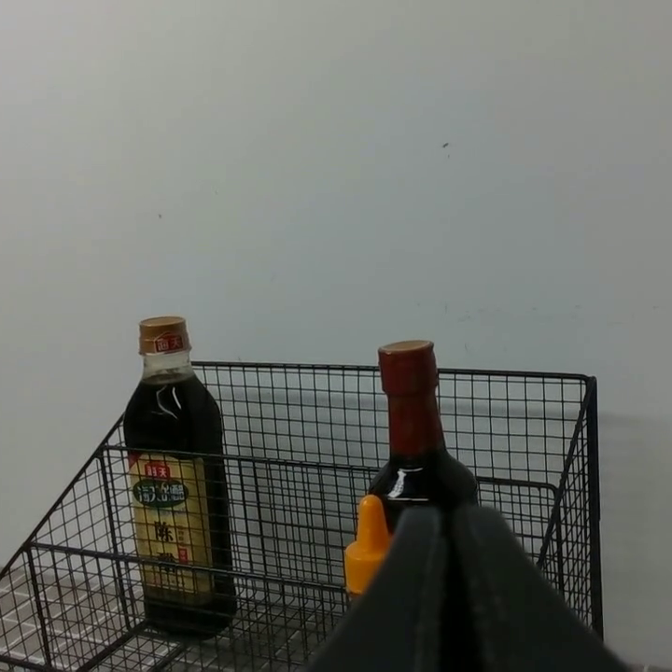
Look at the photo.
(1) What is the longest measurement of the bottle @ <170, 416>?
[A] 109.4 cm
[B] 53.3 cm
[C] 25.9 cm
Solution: C
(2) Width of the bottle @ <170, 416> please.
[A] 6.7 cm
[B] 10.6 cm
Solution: A
